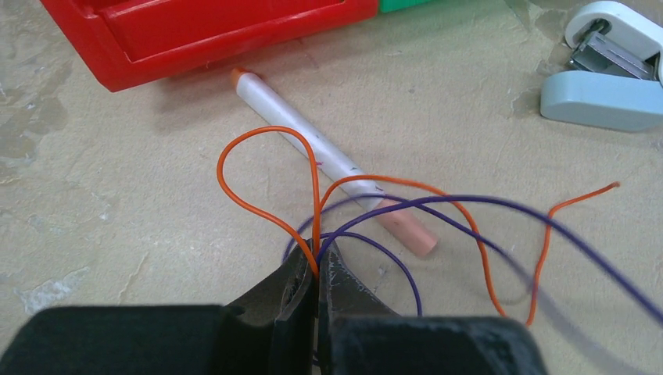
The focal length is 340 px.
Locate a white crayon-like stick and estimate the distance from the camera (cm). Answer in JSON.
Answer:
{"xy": [331, 157], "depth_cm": 15.3}

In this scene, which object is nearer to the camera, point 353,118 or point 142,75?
point 142,75

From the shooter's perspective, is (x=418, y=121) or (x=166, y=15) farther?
(x=418, y=121)

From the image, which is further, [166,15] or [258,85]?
[258,85]

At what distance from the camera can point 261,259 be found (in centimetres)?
15.3

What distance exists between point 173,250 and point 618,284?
20.9cm

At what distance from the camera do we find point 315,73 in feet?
0.554

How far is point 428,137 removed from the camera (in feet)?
0.544

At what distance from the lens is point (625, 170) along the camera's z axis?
16.8 cm

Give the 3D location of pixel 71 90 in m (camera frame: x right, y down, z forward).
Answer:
(-0.129, -0.049, 0.162)

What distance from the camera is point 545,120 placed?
0.170 meters

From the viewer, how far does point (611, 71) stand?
158 mm

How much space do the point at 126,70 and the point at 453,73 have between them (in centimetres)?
14.9

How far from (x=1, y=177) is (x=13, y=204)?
1.4 centimetres

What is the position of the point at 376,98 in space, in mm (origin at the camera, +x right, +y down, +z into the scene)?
(20, -46, 168)

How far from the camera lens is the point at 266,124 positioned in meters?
0.163

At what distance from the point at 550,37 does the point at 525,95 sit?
3.8 cm

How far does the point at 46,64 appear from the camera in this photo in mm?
163
